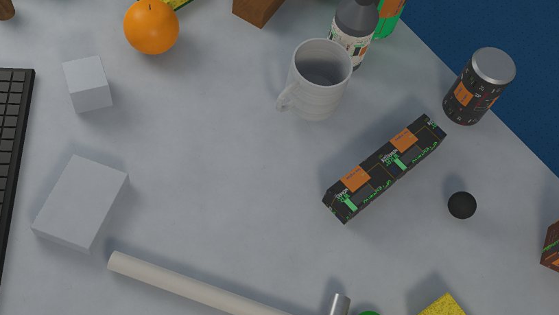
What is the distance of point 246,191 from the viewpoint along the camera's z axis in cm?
84.5

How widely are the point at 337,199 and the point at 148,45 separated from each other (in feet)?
1.177

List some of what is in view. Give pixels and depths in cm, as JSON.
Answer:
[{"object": "ball", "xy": [461, 205], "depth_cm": 83.9}, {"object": "cube", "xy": [87, 84], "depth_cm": 83.1}, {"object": "box", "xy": [383, 169], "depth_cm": 84.5}, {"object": "can", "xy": [479, 86], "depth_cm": 85.9}]

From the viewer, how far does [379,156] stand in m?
0.855

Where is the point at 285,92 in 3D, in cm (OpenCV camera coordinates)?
(0.9, -9.2, 84.4)

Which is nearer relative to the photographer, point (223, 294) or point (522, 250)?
point (223, 294)

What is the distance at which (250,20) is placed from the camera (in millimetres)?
983

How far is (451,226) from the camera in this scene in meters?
0.863

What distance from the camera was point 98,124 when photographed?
0.864m

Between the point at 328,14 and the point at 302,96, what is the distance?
22.2 cm

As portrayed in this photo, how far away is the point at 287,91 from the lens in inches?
33.22

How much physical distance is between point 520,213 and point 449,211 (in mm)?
117

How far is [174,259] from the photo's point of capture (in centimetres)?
78.6

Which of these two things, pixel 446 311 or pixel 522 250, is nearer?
pixel 446 311

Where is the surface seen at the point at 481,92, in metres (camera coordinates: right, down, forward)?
(0.292, -0.094, 0.866)

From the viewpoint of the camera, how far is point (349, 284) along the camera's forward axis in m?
0.802

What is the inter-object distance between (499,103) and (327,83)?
4.593 feet
